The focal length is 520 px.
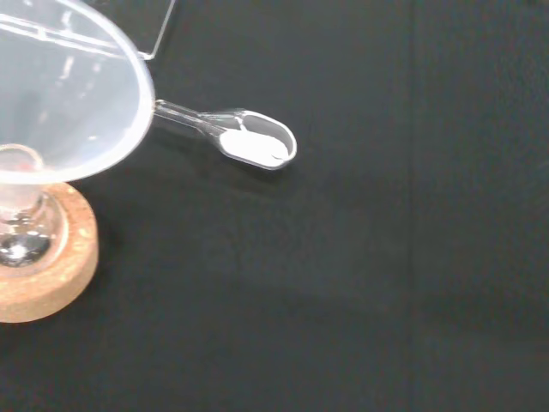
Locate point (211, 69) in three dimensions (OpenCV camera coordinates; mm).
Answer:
(-51, -108, 411)

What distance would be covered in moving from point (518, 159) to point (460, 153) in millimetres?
56

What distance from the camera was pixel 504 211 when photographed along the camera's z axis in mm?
417

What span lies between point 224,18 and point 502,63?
0.27 metres

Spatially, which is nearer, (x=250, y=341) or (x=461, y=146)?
(x=250, y=341)

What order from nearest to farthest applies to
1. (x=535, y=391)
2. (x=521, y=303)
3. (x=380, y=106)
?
(x=535, y=391) < (x=521, y=303) < (x=380, y=106)

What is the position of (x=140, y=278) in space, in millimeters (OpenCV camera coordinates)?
(-81, 43, 313)

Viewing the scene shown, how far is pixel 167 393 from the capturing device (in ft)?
0.94

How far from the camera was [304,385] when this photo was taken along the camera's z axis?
0.31 meters

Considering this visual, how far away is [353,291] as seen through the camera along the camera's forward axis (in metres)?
0.35

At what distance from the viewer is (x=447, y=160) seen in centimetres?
42.8

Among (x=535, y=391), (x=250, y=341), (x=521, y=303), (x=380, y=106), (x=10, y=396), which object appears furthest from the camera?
(x=380, y=106)

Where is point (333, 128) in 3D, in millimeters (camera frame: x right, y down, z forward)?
(44, -62, 413)

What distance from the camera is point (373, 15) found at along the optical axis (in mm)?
498

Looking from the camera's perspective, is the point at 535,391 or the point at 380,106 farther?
the point at 380,106

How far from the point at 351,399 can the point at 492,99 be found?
312 millimetres

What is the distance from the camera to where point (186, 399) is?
0.29m

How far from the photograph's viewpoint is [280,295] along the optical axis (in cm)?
33.1

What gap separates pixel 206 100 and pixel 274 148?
66mm

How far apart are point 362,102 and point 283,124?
0.08 meters

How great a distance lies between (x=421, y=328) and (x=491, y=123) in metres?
0.22

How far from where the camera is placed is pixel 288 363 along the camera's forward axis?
31.1 centimetres
